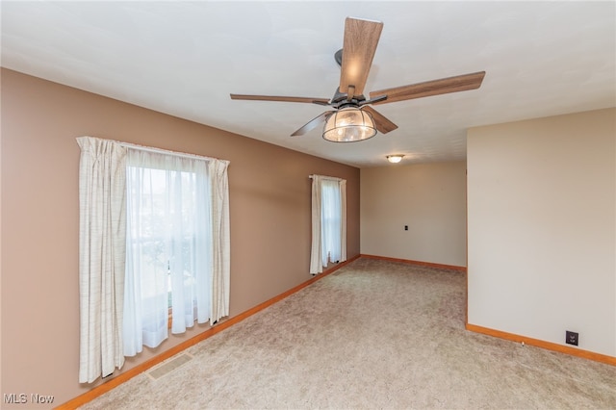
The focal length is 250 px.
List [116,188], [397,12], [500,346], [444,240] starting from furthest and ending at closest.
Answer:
[444,240] → [500,346] → [116,188] → [397,12]

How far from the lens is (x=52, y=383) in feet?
5.80

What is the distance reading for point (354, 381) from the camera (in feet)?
6.98

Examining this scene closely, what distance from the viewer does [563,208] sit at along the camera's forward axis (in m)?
2.54

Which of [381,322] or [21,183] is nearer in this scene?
[21,183]

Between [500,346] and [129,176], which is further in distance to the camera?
[500,346]

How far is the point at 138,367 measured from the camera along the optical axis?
223 centimetres

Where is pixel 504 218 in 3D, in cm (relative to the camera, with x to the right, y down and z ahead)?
(222, 16, 281)

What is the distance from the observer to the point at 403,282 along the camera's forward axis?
4707mm

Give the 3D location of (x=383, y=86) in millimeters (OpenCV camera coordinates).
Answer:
(559, -879, 1845)

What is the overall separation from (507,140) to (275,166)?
2.93 m

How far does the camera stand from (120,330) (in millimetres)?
2043

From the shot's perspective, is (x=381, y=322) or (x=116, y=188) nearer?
(x=116, y=188)

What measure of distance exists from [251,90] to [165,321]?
227 centimetres

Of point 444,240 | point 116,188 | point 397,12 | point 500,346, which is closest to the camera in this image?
point 397,12

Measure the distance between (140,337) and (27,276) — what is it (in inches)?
37.5

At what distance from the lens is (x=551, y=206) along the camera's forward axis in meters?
2.59

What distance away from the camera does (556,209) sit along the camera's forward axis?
2.57 m

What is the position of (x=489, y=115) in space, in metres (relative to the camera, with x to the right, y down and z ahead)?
(1.84, -0.91, 2.53)

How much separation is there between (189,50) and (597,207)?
3.73 m

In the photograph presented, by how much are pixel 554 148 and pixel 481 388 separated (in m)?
2.43

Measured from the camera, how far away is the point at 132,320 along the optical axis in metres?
2.14

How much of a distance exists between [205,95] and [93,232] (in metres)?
1.37
